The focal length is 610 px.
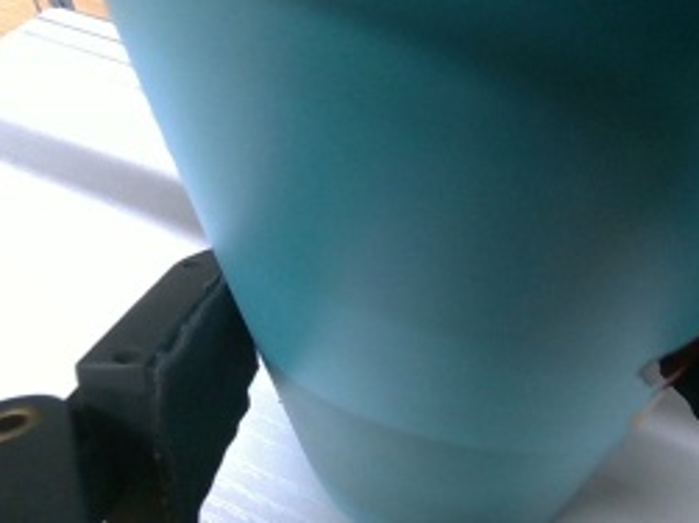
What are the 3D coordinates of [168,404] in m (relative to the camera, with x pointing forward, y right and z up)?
(0.070, -0.020, -0.016)

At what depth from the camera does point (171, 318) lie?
0.076m

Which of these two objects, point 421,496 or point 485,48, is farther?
point 421,496

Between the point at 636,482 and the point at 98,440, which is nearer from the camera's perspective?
the point at 98,440

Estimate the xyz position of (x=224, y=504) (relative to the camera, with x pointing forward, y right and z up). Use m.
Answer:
(0.145, -0.028, -0.056)

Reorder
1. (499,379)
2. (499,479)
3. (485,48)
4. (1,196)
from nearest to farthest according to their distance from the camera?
(485,48) → (499,379) → (499,479) → (1,196)

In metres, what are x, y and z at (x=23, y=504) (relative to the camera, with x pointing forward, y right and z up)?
(0.053, -0.027, -0.020)

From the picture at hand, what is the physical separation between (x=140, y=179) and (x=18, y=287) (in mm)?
51

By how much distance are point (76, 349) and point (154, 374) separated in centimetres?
11.9

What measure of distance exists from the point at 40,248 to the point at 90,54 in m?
0.106

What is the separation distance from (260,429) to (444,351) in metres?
0.108

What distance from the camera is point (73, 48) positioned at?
26.3 centimetres

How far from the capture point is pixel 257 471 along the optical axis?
0.488ft

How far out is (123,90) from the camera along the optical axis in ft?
0.801

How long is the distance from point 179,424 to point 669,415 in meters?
0.131

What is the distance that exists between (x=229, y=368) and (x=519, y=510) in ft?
0.161

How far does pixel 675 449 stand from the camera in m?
0.146

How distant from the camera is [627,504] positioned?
0.139m

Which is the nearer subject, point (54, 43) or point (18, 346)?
point (18, 346)

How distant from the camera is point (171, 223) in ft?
0.657

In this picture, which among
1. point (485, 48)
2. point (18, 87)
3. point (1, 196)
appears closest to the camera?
point (485, 48)

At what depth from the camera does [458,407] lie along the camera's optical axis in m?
0.063

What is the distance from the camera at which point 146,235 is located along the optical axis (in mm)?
198
